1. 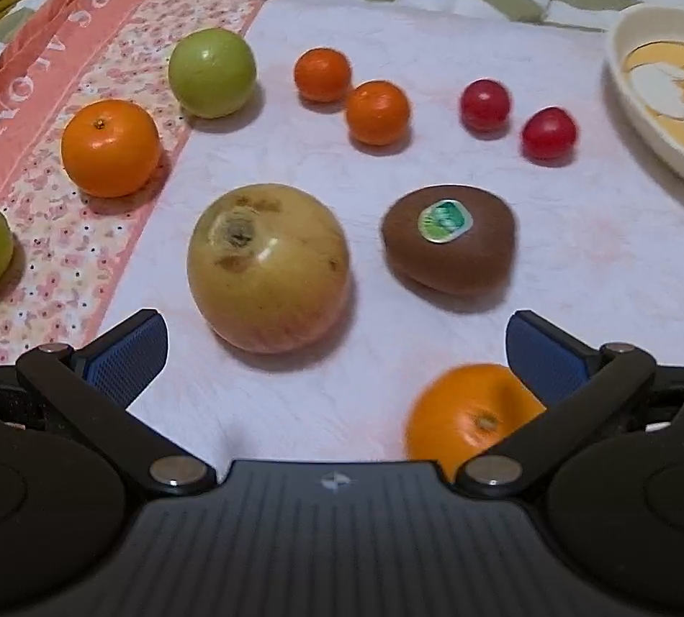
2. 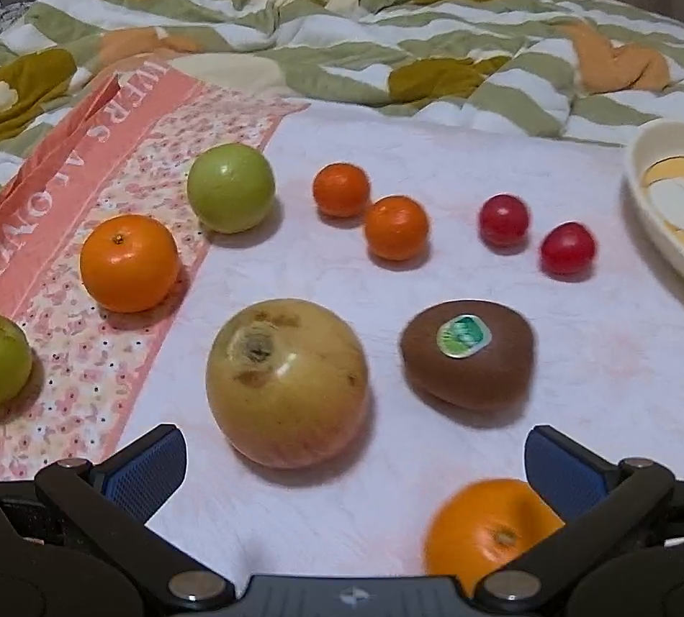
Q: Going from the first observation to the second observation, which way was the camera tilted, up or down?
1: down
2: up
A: 2
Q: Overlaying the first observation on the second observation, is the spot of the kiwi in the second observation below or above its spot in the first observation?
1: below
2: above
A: 1
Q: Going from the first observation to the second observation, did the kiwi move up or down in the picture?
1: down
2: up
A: 1
